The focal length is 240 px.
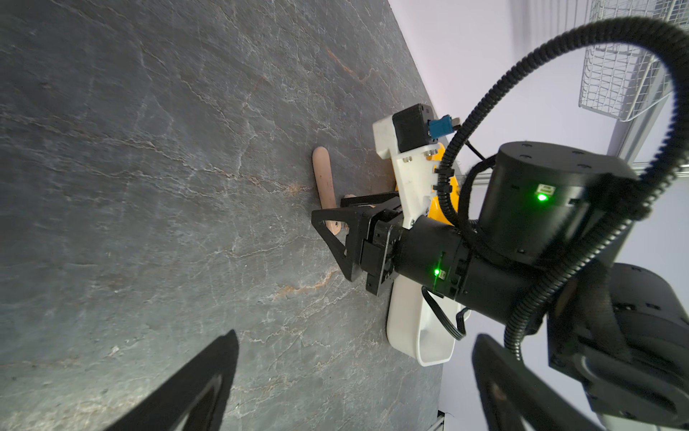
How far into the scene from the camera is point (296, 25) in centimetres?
25.7

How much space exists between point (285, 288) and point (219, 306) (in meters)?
0.066

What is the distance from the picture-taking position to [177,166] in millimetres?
175

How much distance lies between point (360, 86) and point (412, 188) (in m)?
0.233

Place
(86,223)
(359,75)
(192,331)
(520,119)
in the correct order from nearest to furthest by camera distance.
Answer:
(86,223) < (192,331) < (359,75) < (520,119)

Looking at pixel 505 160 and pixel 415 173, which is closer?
pixel 505 160

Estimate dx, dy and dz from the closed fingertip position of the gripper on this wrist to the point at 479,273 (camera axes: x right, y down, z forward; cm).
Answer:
(8.7, -1.3, 6.5)

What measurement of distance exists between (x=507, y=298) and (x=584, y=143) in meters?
0.766

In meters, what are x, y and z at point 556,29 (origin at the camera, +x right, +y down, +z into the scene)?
(0.376, -0.309, 0.434)

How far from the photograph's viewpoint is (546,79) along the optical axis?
51.9 centimetres

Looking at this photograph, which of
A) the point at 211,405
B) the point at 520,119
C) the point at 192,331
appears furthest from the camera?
the point at 520,119

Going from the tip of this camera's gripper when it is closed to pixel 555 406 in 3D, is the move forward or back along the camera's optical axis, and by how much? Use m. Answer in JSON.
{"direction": "back", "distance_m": 0.034}

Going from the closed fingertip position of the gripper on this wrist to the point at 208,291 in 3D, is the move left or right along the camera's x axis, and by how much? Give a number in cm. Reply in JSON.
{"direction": "left", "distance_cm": 11.1}

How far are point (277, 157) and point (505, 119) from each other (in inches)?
25.55

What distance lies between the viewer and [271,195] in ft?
0.776

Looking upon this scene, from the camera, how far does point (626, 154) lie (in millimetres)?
616

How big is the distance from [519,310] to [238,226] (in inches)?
8.41

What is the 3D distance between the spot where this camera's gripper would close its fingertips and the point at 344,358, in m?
0.272

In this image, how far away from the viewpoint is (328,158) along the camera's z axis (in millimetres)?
301

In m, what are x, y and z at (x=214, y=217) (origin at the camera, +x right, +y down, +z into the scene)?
(-0.107, 0.004, 0.195)

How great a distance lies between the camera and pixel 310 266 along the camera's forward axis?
279mm

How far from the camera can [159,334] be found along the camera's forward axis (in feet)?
0.549

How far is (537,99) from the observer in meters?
0.565

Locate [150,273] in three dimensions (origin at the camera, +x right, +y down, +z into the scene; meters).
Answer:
(-0.133, 0.038, 0.163)

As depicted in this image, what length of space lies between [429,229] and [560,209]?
79mm

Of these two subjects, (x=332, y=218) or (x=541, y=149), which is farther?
(x=332, y=218)
